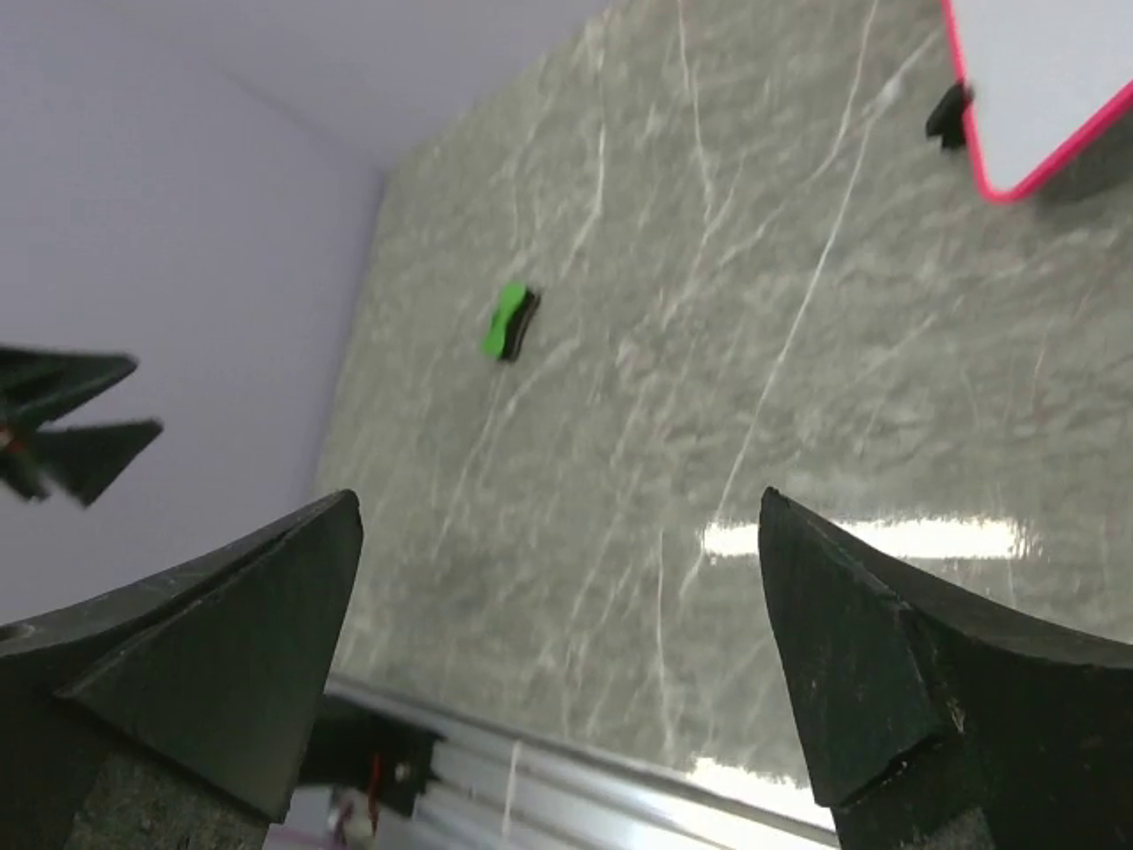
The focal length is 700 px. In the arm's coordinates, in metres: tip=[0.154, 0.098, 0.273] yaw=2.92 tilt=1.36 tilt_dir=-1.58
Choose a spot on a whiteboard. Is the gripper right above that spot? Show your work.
Whiteboard: pixel (1045, 66)
Where the gripper would land: (984, 619)
Offset right in the picture ≈ 0.091 m
Offset up in the picture ≈ 0.236 m
Picture right, in the arm's axes = (cos(yaw), sin(yaw)) = (cos(2.92), sin(2.92)) = (-0.976, 0.220)
Picture up, in the arm's axes = (-sin(yaw), cos(yaw)) = (-0.220, -0.976)
Move = offset right × picture right + offset up × picture up = 0.091 × (-0.976, 0.220) + 0.236 × (-0.220, -0.976) = (-0.141, -0.210) m
Goal = tip + move = (0.154, 0.098) + (-0.141, -0.210) = (0.013, -0.112) m
Length of the move = √((-0.141)² + (-0.210)²) = 0.253 m
Lined up (within 0.02 m)? 0.253 ≥ 0.02, so no
